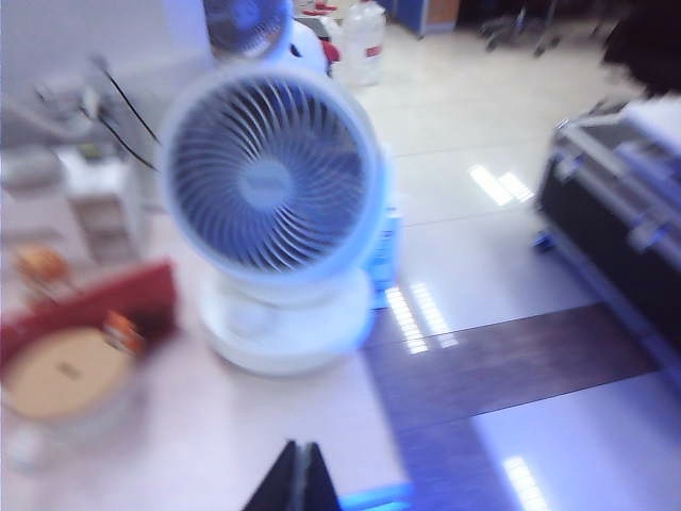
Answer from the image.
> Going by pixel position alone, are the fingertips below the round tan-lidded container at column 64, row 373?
yes
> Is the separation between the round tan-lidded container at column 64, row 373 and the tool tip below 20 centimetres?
no
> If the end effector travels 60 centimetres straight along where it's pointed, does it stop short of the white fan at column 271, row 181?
no
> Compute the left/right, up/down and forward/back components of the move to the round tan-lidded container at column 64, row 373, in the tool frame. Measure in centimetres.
left: 25.6, down: 23.1, forward: 27.2
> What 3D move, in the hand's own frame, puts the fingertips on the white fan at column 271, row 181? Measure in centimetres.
left: 6.1, down: 6.5, forward: 32.9
